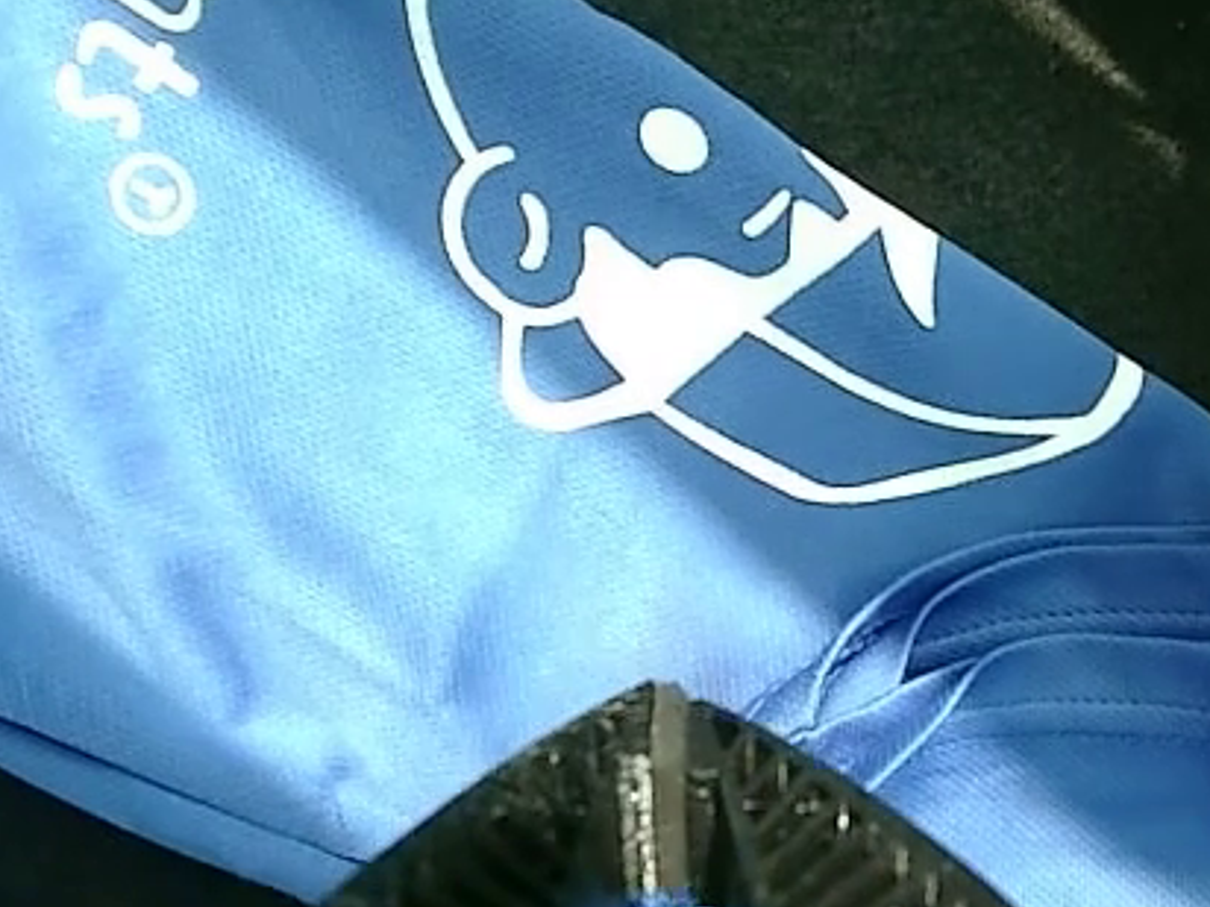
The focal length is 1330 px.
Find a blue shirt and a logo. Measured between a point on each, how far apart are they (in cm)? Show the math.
Blue shirt: pixel (342, 371), depth ~ 22.5 cm
Logo: pixel (635, 227), depth ~ 22.5 cm
Offset across the image ~ 5.5 cm
Depth offset = 22.5 - 22.5 = 0.0 cm
Total distance = sqrt(offset across the image**2 + depth offset**2) = sqrt(5.5**2 + 0.0**2) = 5.5 cm
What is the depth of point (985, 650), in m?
0.229
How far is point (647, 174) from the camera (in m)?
0.224
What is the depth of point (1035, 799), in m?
0.223
